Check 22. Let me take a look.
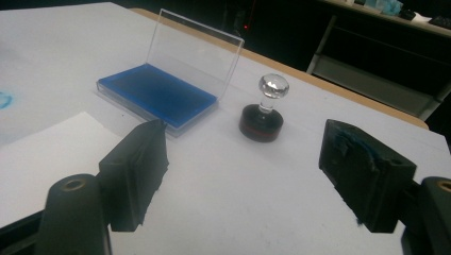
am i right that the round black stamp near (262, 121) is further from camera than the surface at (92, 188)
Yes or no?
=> yes
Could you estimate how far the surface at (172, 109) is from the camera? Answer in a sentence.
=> The distance between the lens and the surface at (172, 109) is 0.279 m.
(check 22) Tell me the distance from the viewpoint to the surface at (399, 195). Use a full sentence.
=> The camera's distance to the surface at (399, 195) comes out to 0.069 m.
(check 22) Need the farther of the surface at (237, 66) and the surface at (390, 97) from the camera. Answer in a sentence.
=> Seen from the camera, of the surface at (237, 66) and the surface at (390, 97) the further one is the surface at (390, 97).
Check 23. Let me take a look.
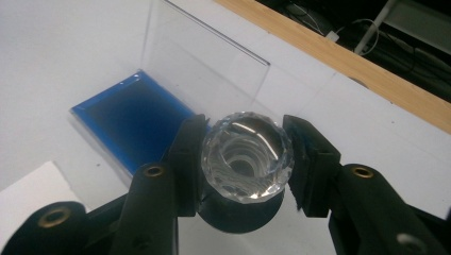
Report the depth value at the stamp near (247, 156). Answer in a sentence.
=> The z-distance from the camera to the stamp near (247, 156) is 0.087 m.
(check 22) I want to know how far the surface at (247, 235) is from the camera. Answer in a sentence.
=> The surface at (247, 235) lies at roughly 0.189 m from the camera.
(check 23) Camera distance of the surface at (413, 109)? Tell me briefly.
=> The depth of the surface at (413, 109) is 0.322 m.
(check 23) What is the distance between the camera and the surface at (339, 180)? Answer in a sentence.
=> The range from the camera to the surface at (339, 180) is 0.071 m.
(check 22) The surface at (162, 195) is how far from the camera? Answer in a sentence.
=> Looking through the camera, the surface at (162, 195) is about 0.202 m away.
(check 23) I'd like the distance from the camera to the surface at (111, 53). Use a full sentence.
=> The camera's distance to the surface at (111, 53) comes out to 0.301 m.
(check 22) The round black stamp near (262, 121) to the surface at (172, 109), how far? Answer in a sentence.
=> The segment joining the round black stamp near (262, 121) and the surface at (172, 109) has a length of 0.109 m.
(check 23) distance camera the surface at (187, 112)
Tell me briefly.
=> The depth of the surface at (187, 112) is 0.239 m.
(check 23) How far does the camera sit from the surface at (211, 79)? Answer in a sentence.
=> The distance between the lens and the surface at (211, 79) is 0.293 m.
